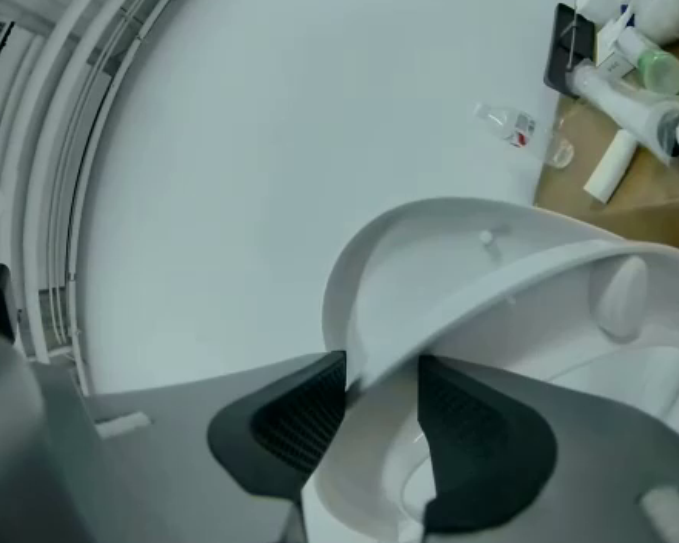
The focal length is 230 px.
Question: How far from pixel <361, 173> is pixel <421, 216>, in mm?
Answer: 294

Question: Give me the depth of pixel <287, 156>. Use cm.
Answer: 55.3

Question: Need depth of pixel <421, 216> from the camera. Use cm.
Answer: 25.6

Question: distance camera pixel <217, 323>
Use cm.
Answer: 70.2

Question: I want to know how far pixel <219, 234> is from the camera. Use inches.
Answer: 25.7

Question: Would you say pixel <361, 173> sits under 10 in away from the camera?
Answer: No

